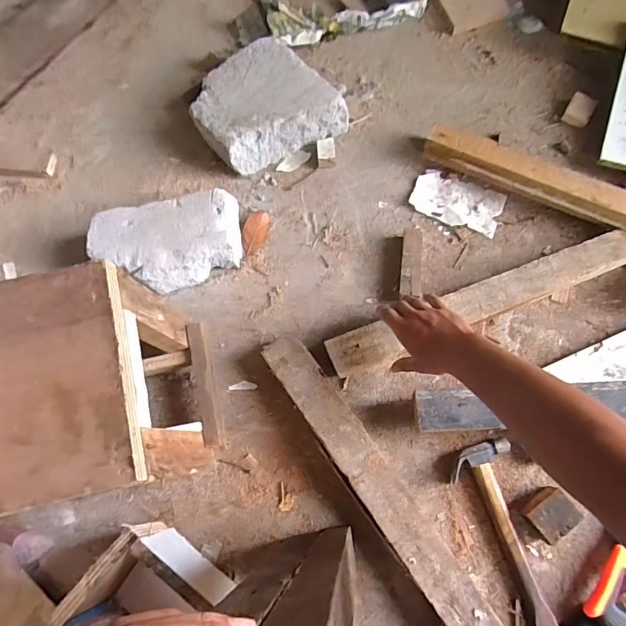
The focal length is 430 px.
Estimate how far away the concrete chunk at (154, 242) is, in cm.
65.3
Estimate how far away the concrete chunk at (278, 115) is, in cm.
70.6
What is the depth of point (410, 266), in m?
0.66
